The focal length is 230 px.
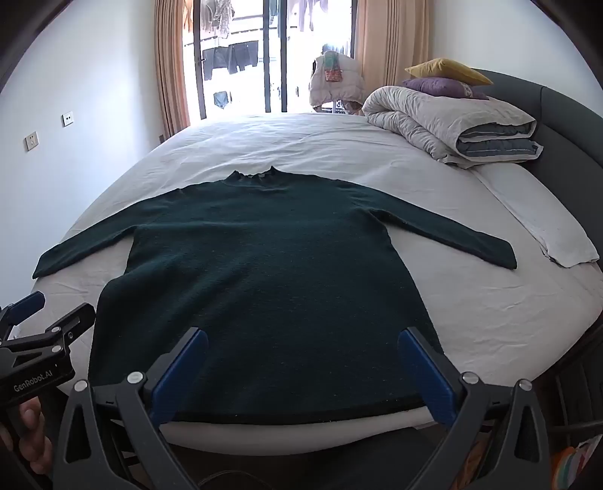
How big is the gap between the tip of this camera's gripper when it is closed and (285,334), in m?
0.141

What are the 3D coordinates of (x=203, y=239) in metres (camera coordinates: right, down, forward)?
(-0.172, -0.033, 0.377)

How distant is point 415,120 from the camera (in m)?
0.974

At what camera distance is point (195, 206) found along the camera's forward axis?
0.487 meters

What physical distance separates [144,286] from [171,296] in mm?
55

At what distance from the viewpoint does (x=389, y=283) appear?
0.324 m

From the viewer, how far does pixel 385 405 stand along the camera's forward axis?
196 millimetres

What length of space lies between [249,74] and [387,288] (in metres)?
3.292

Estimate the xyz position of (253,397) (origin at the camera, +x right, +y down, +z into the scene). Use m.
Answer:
(-0.049, 0.142, 0.201)

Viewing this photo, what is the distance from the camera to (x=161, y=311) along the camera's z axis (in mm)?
271

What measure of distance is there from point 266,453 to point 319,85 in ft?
9.169

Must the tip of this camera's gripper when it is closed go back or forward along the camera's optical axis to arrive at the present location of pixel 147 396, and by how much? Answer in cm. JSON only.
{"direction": "back", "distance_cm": 7.3}

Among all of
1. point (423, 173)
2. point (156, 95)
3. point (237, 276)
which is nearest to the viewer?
point (237, 276)

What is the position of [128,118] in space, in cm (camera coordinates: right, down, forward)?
(-171.5, -138.3, 147.1)

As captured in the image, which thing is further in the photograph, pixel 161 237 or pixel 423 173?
pixel 423 173

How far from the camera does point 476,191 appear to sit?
667 millimetres

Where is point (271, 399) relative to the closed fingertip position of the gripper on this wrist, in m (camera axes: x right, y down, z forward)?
(-0.032, 0.107, 0.072)

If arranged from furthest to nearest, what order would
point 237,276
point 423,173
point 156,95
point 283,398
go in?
point 156,95
point 423,173
point 237,276
point 283,398

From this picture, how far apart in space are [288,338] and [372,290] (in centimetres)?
13.8

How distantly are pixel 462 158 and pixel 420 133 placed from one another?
0.267 m

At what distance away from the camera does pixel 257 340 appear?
0.820 ft

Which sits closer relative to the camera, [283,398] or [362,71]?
[283,398]

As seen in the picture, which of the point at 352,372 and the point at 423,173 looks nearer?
the point at 352,372

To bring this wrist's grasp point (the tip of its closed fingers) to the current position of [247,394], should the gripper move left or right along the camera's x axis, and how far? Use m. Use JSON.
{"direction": "left", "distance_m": 0.057}

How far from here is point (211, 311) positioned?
27.4 cm

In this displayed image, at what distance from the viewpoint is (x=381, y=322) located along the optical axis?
0.899 ft

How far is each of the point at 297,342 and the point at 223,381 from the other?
95mm
